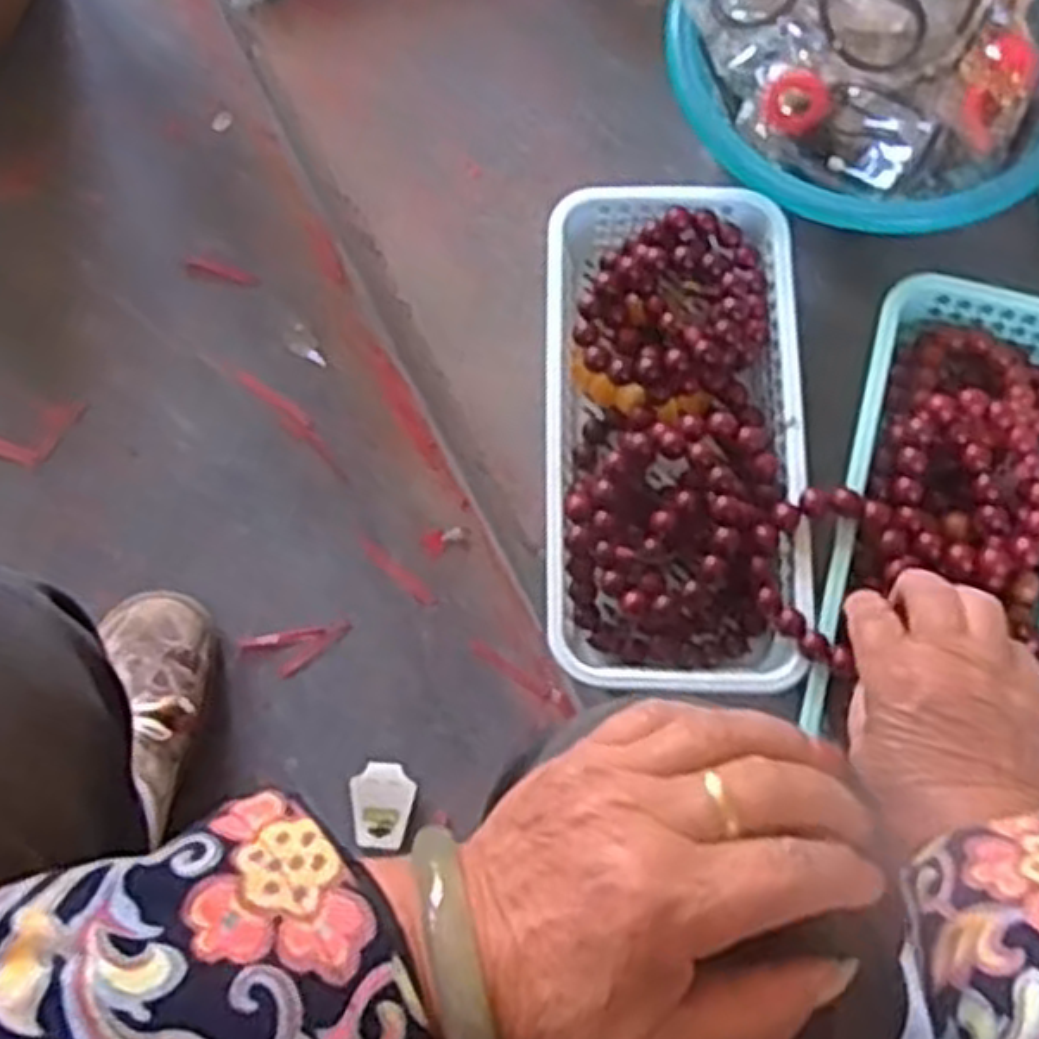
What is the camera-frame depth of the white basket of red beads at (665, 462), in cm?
61.7
